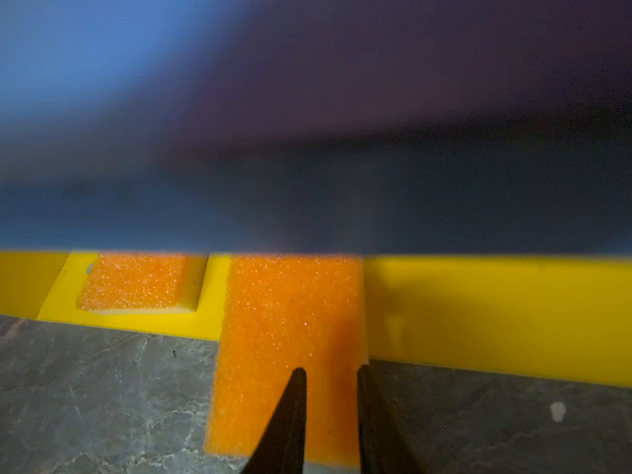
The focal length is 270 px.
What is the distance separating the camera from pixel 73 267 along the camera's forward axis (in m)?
0.208

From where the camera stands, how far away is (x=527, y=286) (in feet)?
0.396

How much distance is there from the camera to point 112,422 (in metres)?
0.163

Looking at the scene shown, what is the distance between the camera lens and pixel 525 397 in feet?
0.376

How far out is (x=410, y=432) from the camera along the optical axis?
121 mm

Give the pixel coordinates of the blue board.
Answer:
(35, 62)

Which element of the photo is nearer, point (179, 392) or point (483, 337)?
point (483, 337)

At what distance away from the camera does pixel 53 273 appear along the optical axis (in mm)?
206

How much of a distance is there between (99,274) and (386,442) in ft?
0.608

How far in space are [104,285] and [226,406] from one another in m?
0.108

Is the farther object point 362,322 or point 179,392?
point 179,392

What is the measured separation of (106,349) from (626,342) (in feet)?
0.918

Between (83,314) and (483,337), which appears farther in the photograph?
(83,314)

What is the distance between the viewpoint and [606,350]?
0.341 ft

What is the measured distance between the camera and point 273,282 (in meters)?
0.135

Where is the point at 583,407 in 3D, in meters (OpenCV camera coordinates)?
(0.112, 0.067, 0.108)

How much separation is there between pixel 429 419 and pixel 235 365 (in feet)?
0.301

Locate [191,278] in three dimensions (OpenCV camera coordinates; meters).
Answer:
(-0.074, 0.023, 0.163)
